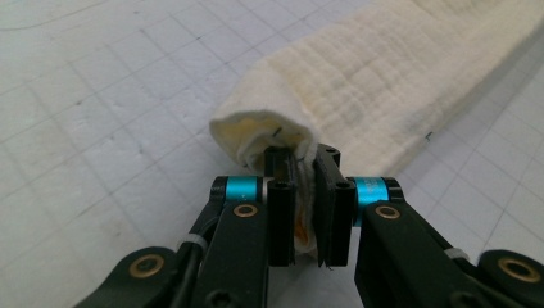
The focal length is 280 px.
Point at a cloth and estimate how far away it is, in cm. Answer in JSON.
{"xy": [365, 86], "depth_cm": 13.6}
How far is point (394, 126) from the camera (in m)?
0.123
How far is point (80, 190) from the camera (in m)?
0.108
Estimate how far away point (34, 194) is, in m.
0.105
